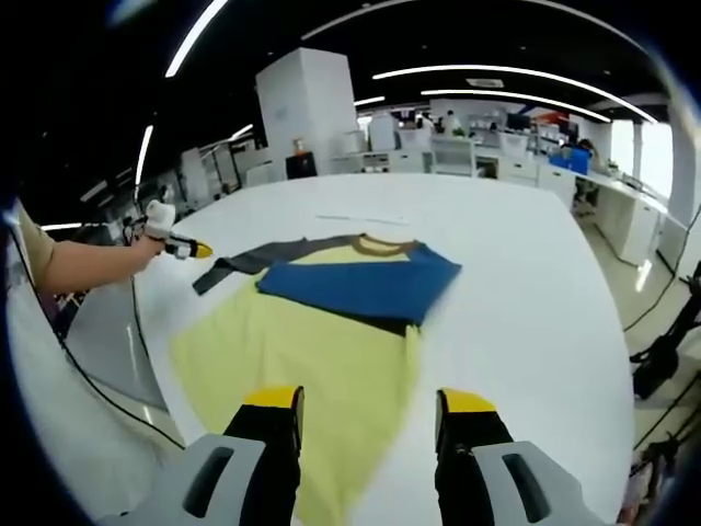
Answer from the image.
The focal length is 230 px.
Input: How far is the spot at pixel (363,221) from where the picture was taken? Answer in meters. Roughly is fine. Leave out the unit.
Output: 0.56
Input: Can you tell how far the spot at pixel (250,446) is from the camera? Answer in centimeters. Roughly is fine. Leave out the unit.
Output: 5
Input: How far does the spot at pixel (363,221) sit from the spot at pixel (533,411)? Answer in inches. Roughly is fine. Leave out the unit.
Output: 20
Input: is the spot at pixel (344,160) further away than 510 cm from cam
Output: no
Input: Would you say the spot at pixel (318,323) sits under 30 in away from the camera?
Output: yes
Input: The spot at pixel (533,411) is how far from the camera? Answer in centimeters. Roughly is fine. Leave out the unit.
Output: 14
